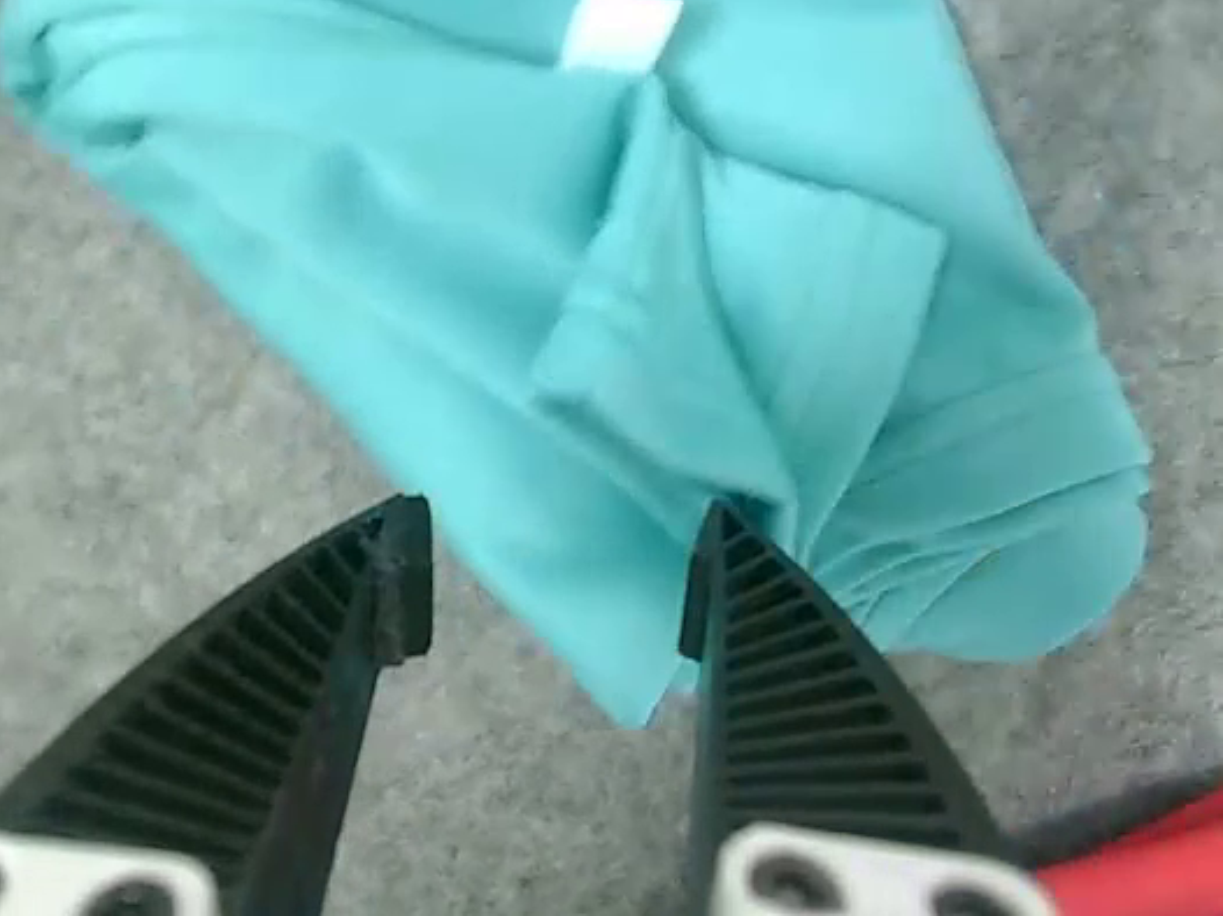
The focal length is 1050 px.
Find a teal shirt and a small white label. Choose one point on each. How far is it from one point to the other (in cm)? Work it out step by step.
Teal shirt: pixel (549, 219), depth ≈ 14.9 cm
Small white label: pixel (621, 24), depth ≈ 16.4 cm
Difference across the image ≈ 3.4 cm
Depth difference = 16.4 - 14.9 = 1.5 cm
Total distance = √(difference across the image² + depth difference²) = √(3.4² + 1.5²) = 3.7 cm
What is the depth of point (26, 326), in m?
0.19
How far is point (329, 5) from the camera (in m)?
0.15
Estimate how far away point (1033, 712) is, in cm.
23.6
